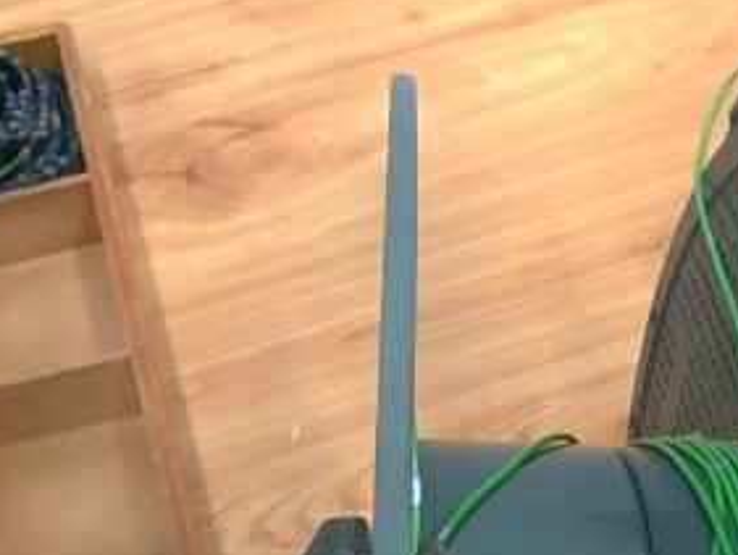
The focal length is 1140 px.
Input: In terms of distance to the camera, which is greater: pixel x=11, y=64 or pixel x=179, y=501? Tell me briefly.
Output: Pixel x=11, y=64 is further away.
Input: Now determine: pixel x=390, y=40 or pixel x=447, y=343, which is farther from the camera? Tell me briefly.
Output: Looks like pixel x=390, y=40.
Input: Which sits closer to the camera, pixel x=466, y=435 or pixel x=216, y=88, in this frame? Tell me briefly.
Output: Pixel x=466, y=435, by the look of it.
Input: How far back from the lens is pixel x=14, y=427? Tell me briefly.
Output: Approximately 44.4 centimetres.
